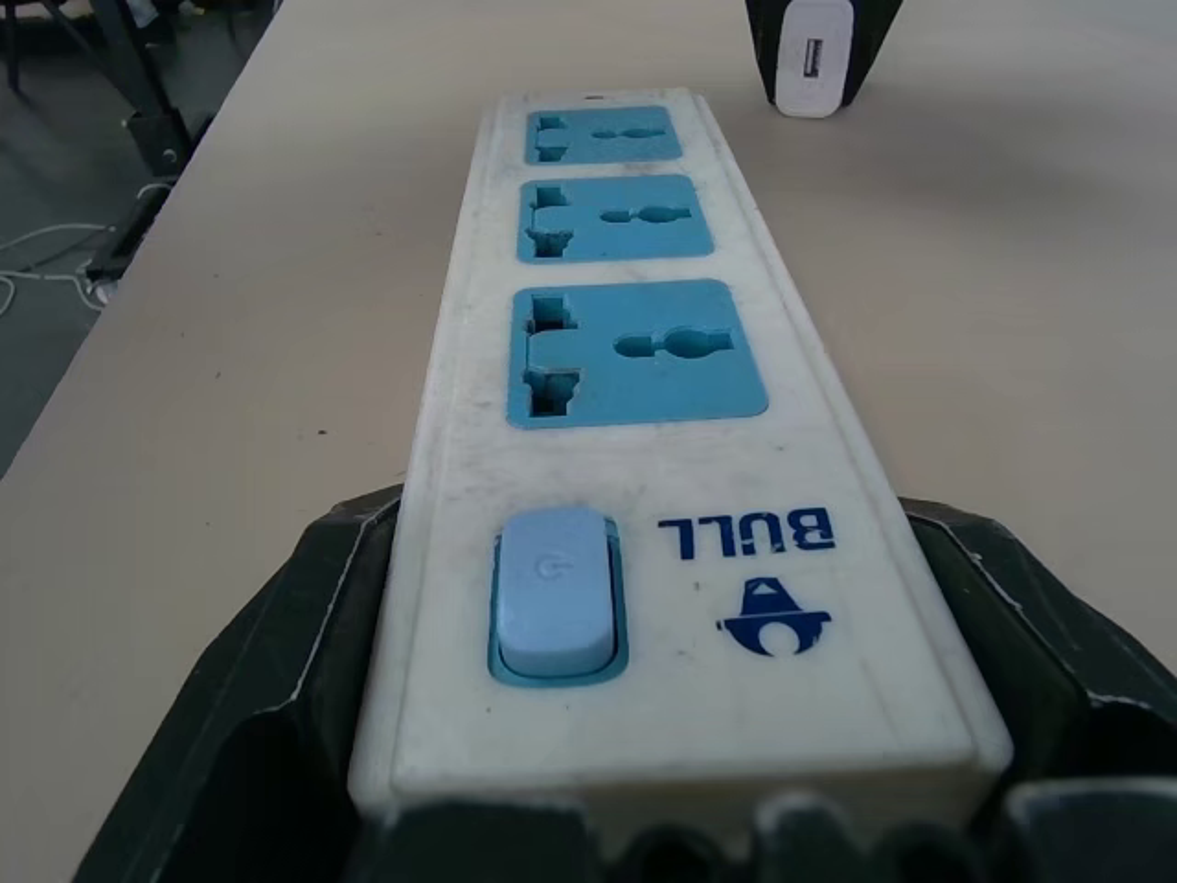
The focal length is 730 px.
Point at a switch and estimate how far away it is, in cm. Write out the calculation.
Pixel: (554, 593)
Edges: (546, 508), (558, 675)
Span in pixels = √((558 − 546)² + (675 − 508)²) = 167 px
Real span ≈ 1.6 cm
Depth = focal length × real span ÷ span in pixels = 730 × 1.6 ÷ 167 = 7.0 cm
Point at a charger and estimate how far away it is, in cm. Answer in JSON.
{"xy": [810, 52], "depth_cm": 23.1}
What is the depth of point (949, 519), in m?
0.08
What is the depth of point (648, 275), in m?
0.11
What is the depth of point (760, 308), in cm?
10.5
